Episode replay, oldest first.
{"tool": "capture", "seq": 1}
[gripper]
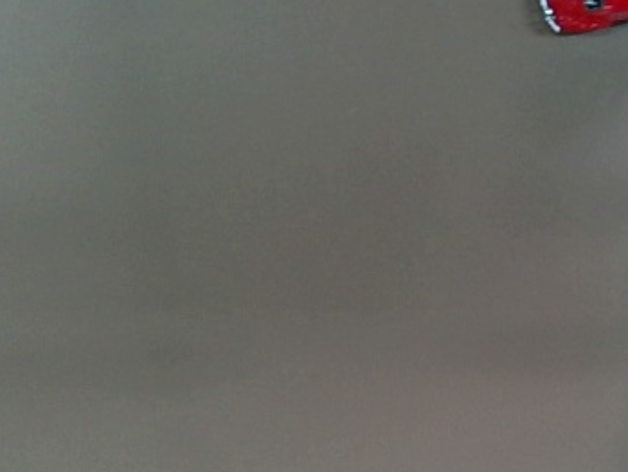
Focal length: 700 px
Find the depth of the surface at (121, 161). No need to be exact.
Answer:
17 inches
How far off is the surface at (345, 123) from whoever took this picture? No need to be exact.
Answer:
17 inches
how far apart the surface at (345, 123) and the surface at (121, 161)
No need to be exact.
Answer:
5 inches
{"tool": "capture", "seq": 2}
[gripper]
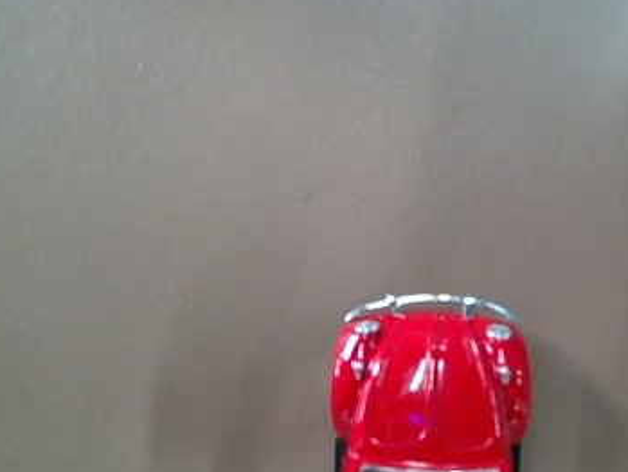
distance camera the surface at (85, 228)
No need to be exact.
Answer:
8 inches
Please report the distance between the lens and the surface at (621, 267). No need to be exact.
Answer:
7 inches
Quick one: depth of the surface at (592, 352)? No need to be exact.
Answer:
7 inches
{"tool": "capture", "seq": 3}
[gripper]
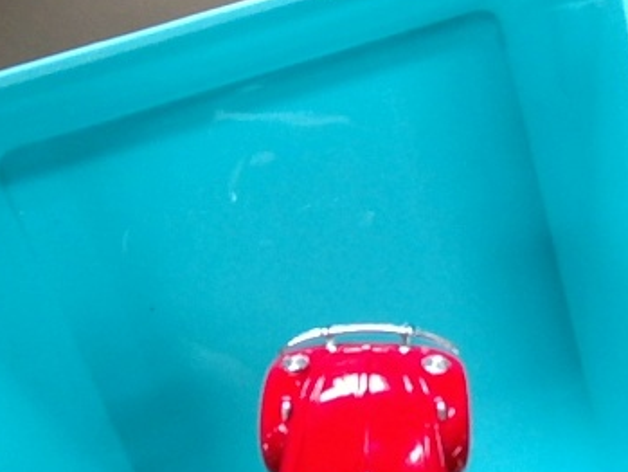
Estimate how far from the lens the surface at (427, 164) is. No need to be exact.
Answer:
12 inches
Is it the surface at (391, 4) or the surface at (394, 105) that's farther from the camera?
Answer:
the surface at (394, 105)
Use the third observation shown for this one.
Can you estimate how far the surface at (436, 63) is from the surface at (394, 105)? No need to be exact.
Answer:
1 inch
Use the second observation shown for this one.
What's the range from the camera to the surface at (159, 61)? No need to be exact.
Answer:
8 inches
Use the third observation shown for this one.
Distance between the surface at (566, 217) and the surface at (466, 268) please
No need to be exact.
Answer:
2 inches
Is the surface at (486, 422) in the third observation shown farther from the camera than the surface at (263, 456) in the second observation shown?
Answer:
yes
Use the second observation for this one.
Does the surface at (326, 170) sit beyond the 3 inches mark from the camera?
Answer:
yes
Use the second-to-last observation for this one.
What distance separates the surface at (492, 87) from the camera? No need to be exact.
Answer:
7 inches
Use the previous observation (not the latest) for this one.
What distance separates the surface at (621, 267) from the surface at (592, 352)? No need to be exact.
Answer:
1 inch
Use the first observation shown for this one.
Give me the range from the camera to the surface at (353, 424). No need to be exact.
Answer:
18 inches
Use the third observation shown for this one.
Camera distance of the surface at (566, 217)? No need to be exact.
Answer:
12 inches
